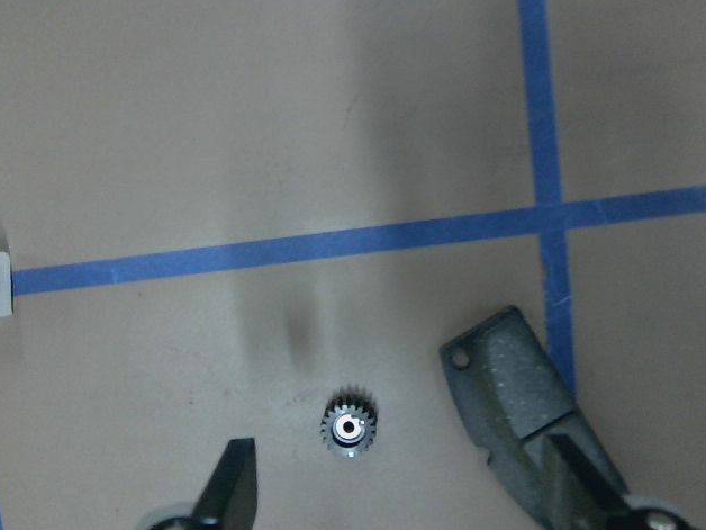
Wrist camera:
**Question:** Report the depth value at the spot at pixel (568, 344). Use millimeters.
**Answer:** 202 mm

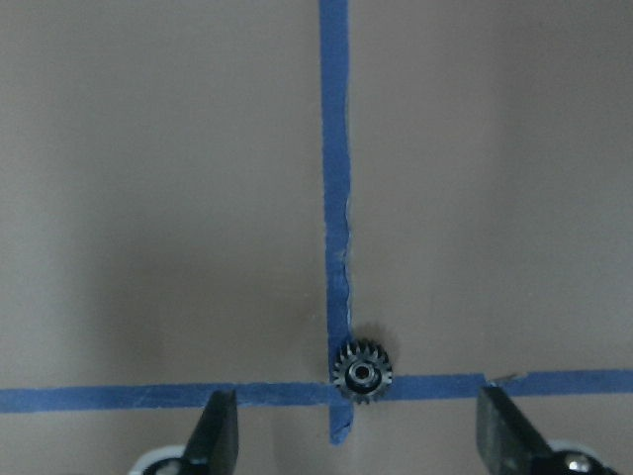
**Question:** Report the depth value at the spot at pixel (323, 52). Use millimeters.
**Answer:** 159 mm

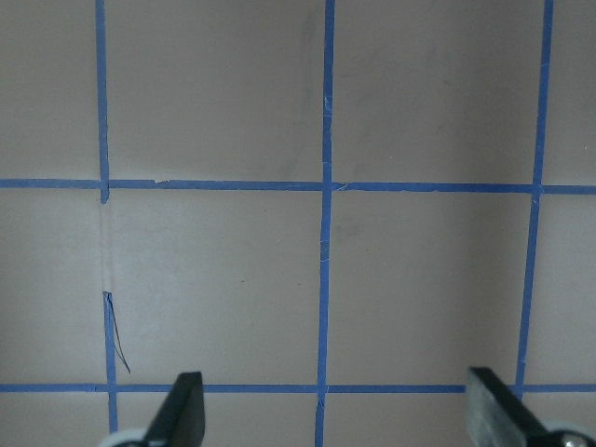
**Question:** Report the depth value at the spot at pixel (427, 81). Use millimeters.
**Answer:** 475 mm

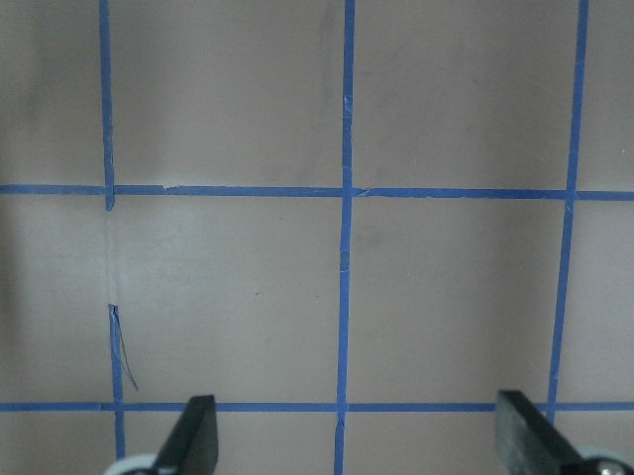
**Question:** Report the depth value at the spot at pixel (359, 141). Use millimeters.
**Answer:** 479 mm

